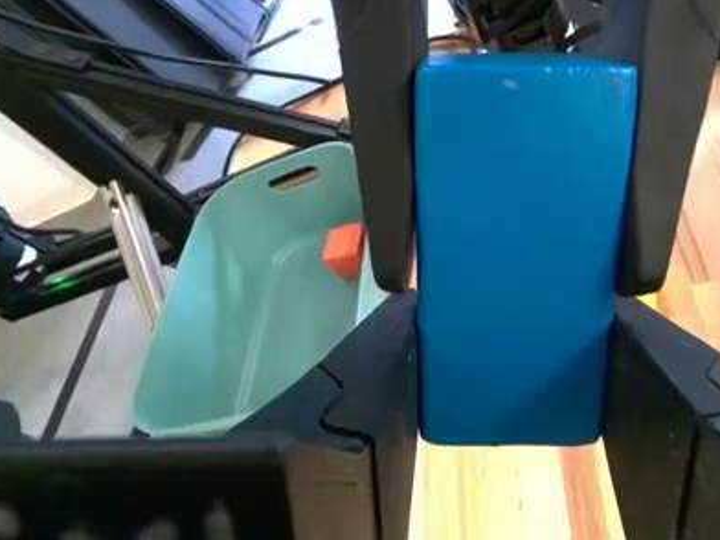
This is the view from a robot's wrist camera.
**If you covered the left half of this photo with your hand, would most of the blue block near (x=524, y=114) still be visible?**
yes

**Sweeping sideways from the photo's centre, which direction gets you to the edge without ever passing the blue block near (x=524, y=114), right or left?**
left

